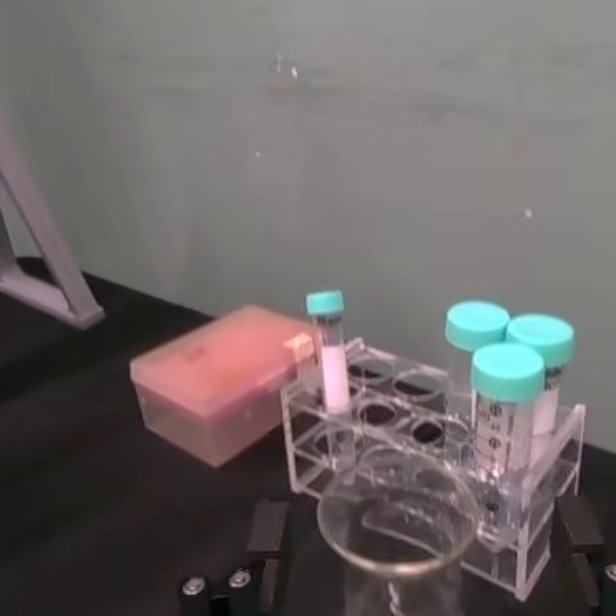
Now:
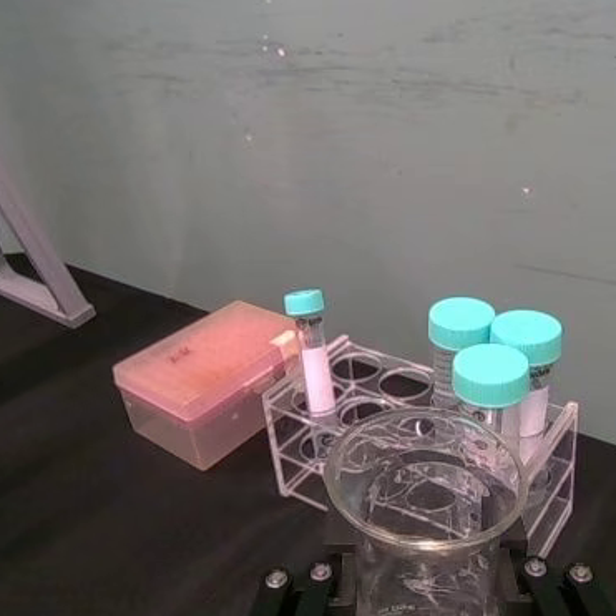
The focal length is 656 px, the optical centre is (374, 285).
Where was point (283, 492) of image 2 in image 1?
[294, 488]
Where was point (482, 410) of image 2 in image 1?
[499, 405]
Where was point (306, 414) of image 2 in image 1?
[323, 410]
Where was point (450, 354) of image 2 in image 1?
[467, 353]
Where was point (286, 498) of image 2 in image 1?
[297, 495]
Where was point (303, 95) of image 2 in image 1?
[314, 113]
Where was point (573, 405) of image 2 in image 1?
[581, 408]
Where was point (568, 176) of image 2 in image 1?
[571, 200]
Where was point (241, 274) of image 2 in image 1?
[243, 287]
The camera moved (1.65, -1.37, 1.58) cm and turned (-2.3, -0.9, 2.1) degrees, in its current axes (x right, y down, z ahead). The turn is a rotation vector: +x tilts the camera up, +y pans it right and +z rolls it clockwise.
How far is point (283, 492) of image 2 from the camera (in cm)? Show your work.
Match in image 1: (294, 488)
Lens distortion: small
Without the rotation = (294, 488) rotated by (2.3, 0.9, -2.1) degrees = (312, 462)
Parallax in y = 462 - 492 = -30 px
Pixels from centre = 462 - 285 = 177 px
Depth = (focal length × move down - pixels from centre × move ahead) / parallax = (656 × (-1.37) - 177 × 1.58) / (-30) = (-898.72 - 279.66) / (-30) = -1178.38 / (-30) = 39.3 cm
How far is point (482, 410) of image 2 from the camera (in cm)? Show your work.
Match in image 1: (499, 405)
Lens distortion: small
Without the rotation = (499, 405) rotated by (2.3, 0.9, -2.1) degrees = (513, 373)
Parallax in y = 373 - 410 = -37 px
Pixels from centre = 373 - 285 = 88 px
Depth = (focal length × move down - pixels from centre × move ahead) / parallax = (656 × (-1.37) - 88 × 1.58) / (-37) = (-898.72 - 139.04) / (-37) = -1037.76 / (-37) = 28.0 cm
